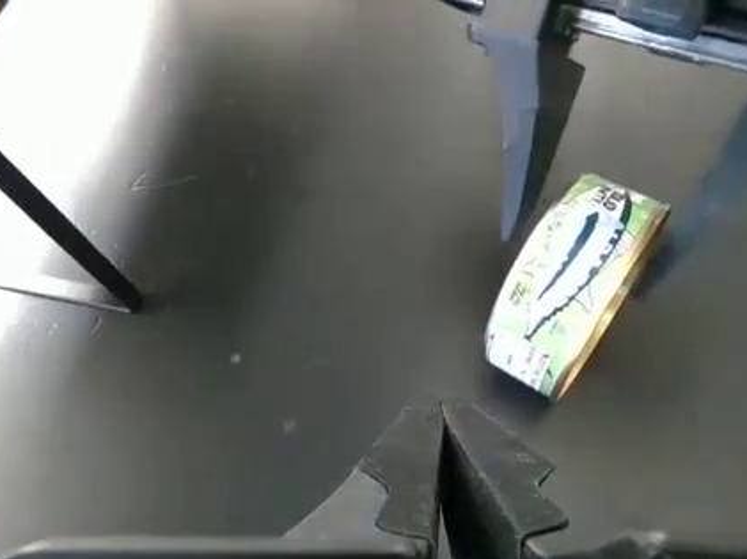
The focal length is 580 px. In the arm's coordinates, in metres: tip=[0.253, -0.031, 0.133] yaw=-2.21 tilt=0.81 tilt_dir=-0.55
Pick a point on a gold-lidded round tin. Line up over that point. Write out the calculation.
Gold-lidded round tin: pixel (586, 251)
Going straight down, the gripper lands at: (448, 524)
Offset right in the picture: about 0.051 m
Offset up in the picture: about 0.078 m
Picture right, in the arm's axes = (cos(yaw), sin(yaw)) = (cos(-2.21), sin(-2.21)) = (-0.597, -0.803)
Picture up, in the arm's axes = (-sin(yaw), cos(yaw)) = (0.803, -0.597)
Move = offset right * picture right + offset up * picture up = 0.051 * (-0.597, -0.803) + 0.078 * (0.803, -0.597) = (0.032, -0.088) m
Target = tip + move = (0.253, -0.031) + (0.032, -0.088) = (0.285, -0.119) m
Distance to move = sqrt(0.032^2 + (-0.088)^2) = 0.094 m
Already lined up (within 0.02 m)? 0.094 >= 0.02, so no
